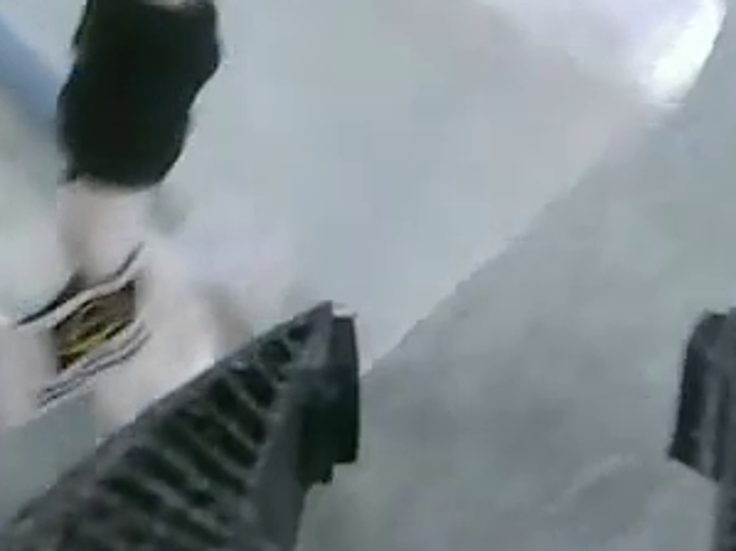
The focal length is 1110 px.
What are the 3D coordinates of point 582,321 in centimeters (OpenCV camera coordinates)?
(6.7, 1.4, 35.2)

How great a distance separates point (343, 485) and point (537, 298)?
85mm

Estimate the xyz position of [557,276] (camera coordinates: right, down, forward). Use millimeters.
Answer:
(61, 1, 357)

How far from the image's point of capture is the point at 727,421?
0.107 metres

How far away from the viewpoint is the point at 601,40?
0.492 feet

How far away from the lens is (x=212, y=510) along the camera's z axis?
0.340 ft

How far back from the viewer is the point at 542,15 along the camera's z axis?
5.85 inches

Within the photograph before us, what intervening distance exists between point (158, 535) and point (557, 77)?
84 mm

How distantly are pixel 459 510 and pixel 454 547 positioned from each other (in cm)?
1.0

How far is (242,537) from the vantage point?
102 mm

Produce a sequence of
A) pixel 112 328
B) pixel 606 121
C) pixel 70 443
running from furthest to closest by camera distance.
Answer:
pixel 70 443
pixel 112 328
pixel 606 121

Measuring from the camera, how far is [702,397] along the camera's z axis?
0.114 m

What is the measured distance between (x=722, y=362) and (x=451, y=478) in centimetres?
21.8

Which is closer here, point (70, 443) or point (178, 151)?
point (178, 151)

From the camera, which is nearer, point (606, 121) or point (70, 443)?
point (606, 121)

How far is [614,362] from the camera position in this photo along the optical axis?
1.137ft

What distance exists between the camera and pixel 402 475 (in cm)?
32.3

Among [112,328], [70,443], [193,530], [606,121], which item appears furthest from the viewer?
[70,443]

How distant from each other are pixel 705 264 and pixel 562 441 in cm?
8.3

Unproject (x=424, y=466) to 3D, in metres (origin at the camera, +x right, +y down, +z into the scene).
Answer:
(0.016, 0.054, 0.325)

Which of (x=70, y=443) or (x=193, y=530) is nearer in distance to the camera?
(x=193, y=530)

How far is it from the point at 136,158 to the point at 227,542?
0.239 ft

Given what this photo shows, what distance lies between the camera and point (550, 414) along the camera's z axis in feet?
1.104
